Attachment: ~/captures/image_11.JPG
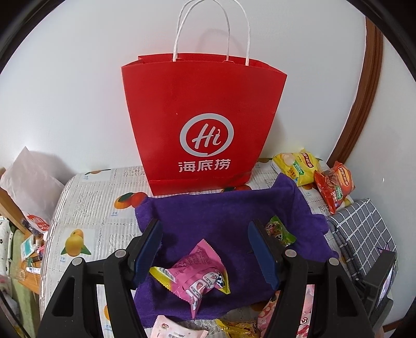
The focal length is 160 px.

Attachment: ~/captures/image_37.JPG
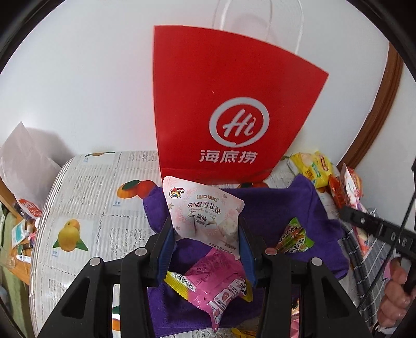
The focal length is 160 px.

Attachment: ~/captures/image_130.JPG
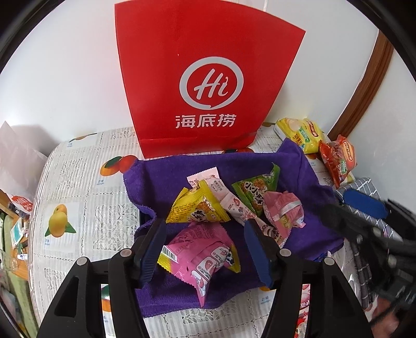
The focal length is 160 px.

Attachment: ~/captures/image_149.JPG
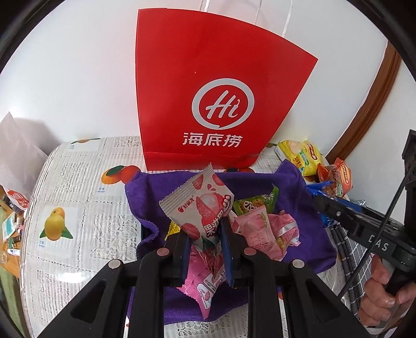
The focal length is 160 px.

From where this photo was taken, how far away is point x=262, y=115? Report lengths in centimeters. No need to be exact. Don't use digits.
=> Twenty-one centimetres.
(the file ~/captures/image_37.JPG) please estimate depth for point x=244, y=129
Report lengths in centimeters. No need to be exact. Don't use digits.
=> Twenty-one centimetres.
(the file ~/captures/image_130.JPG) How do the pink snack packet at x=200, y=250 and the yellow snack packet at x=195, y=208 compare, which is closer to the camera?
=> The pink snack packet.
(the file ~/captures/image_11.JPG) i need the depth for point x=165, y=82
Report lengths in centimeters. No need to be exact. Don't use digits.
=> Sixteen centimetres.
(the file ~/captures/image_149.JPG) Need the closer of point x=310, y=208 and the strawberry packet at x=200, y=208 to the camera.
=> The strawberry packet at x=200, y=208.
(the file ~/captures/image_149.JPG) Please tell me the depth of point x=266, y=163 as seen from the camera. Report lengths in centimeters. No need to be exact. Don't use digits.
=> Thirty-eight centimetres.
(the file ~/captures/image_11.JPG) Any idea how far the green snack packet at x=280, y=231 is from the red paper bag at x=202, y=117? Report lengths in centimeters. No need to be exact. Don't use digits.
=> Twenty-two centimetres.
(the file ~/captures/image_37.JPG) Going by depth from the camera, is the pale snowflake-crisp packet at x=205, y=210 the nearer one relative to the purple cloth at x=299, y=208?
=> Yes.
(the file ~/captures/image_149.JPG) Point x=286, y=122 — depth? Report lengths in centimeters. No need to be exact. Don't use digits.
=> Thirty-nine centimetres.
